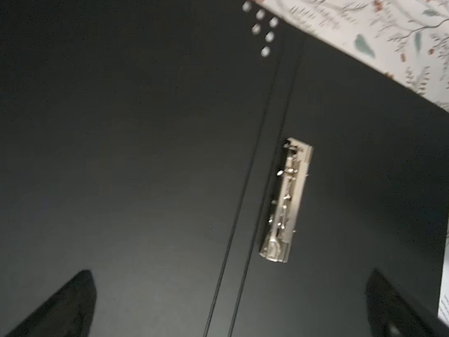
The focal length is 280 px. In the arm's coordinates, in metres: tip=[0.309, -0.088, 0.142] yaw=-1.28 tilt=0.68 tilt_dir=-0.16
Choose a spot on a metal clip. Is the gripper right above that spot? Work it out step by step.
Metal clip: at (277, 242)
Where the gripper would land: (171, 220)
Gap right in the image ≈ 0.092 m
Gap up in the image ≈ -0.022 m
Image right, in the arm's axes = (cos(yaw), sin(yaw)) = (cos(-1.28), sin(-1.28)) = (0.287, -0.958)
Image up, in the arm's axes = (-sin(yaw), cos(yaw)) = (0.958, 0.287)
Move = gap right × image right + gap up × image up = 0.092 × (0.287, -0.958) + (-0.022) × (0.958, 0.287) = (0.005, -0.094) m
Target = tip + move = (0.309, -0.088) + (0.005, -0.094) = (0.314, -0.182) m
Distance to move = √(0.005² + (-0.094)²) = 0.094 m
Lined up (within 0.02 m)? 0.094 ≥ 0.02, so no
